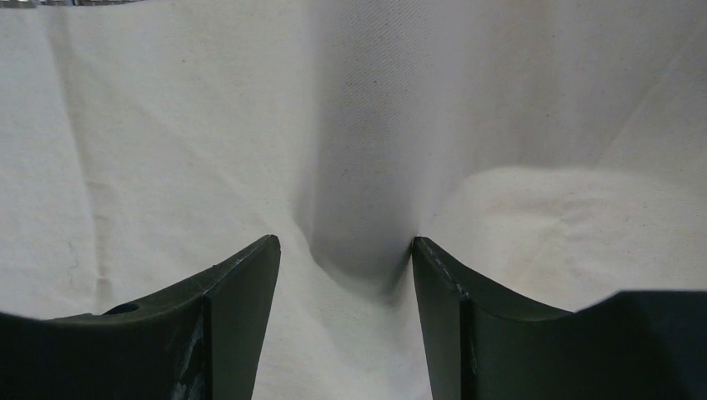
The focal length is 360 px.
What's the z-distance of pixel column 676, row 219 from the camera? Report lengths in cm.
17.4 cm
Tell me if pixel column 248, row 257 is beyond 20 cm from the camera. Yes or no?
no
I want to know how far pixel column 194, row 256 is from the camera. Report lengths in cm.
22.8 cm
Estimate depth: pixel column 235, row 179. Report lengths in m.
0.205 m
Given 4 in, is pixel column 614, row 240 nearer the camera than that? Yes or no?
no
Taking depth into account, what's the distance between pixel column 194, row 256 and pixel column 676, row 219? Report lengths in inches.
10.5 in
